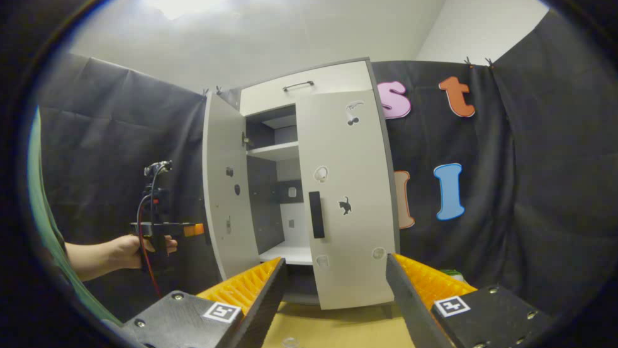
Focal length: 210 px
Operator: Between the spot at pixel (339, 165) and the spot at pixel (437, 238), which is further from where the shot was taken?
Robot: The spot at pixel (437, 238).
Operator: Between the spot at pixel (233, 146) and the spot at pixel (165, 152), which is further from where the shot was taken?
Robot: The spot at pixel (165, 152).
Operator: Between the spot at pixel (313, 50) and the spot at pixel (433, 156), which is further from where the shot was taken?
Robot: The spot at pixel (313, 50).
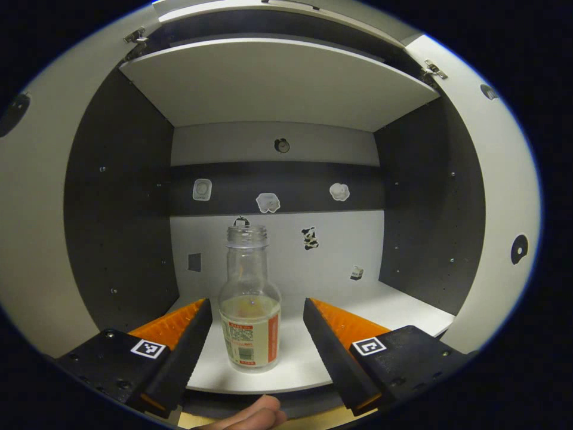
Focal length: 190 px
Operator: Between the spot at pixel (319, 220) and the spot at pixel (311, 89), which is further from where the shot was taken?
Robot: The spot at pixel (319, 220).
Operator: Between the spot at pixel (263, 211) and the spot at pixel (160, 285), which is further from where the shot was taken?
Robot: The spot at pixel (263, 211).
